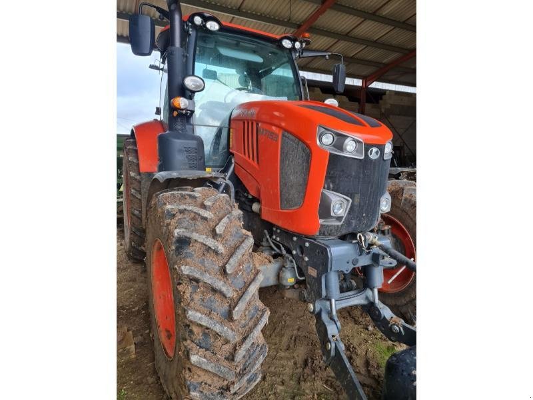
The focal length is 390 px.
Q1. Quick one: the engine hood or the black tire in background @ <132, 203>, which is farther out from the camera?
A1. black tire in background

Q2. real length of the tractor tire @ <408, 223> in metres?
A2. 1.46

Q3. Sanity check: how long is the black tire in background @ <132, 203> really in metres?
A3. 1.50

